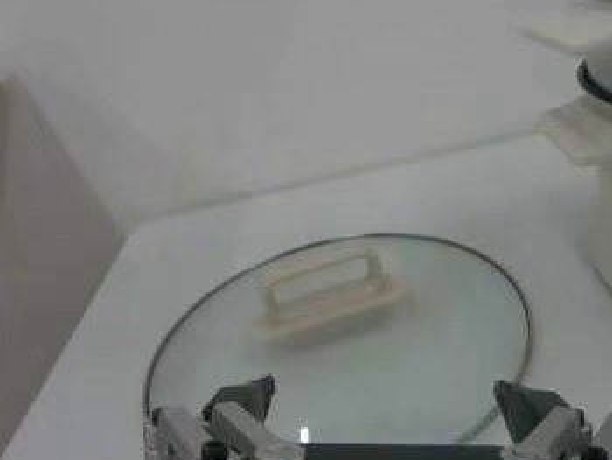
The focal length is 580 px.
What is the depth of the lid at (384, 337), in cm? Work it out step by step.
True size ≈ 28.1 cm
Endpoints: (169, 335), (531, 340)
Size in pixels = √((531 − 169)² + (340 − 335)²) = 362 px
Depth = focal length × true size ÷ size in pixels = 580 × 28.1 ÷ 362 = 45.0 cm
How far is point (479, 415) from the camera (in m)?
0.34
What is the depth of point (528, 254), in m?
0.47
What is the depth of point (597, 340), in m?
0.37
